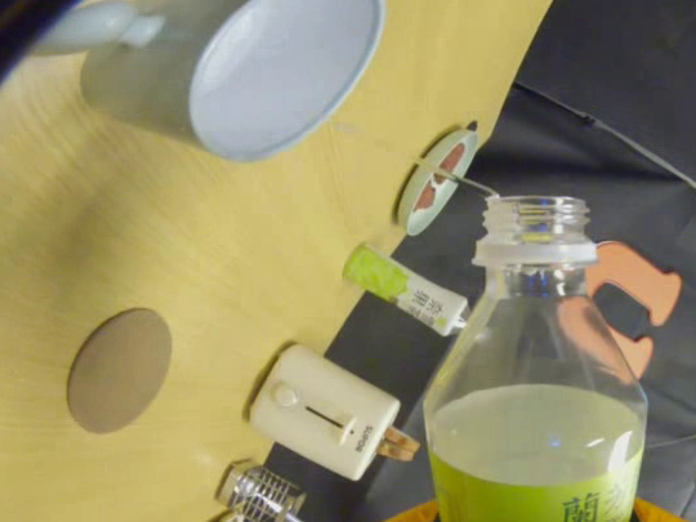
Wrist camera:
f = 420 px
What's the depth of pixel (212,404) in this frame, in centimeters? 54.8
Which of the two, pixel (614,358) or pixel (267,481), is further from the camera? pixel (267,481)
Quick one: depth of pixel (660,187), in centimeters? 79.4
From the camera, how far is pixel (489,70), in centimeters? 64.4
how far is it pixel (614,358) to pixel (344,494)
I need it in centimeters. 76.5
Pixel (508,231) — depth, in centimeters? 10.1
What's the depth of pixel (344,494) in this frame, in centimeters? 68.4
